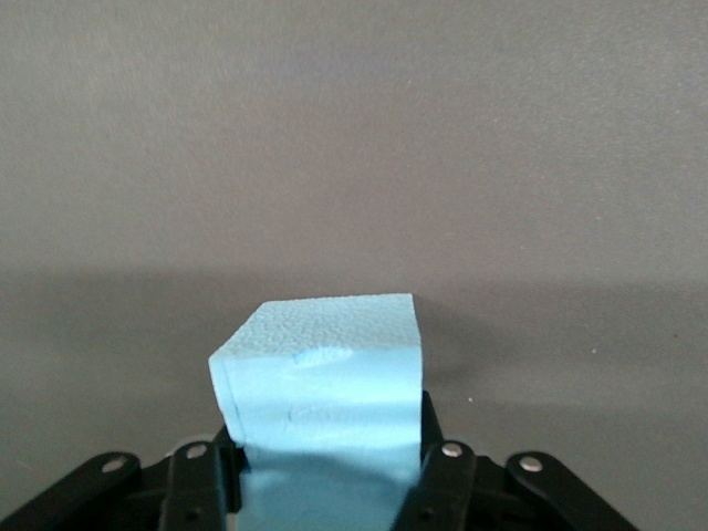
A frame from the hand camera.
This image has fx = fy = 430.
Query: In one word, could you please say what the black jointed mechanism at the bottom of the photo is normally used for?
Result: Grasping
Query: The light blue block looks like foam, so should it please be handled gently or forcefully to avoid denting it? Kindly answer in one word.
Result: Gently
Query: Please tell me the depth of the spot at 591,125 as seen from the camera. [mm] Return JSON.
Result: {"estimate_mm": 154}
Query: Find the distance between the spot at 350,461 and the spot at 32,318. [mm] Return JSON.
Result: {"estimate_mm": 155}
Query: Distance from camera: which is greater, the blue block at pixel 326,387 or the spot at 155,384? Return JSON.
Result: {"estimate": "spot at 155,384"}
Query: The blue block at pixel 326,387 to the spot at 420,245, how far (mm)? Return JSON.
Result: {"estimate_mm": 73}
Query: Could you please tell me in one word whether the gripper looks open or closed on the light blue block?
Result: Closed
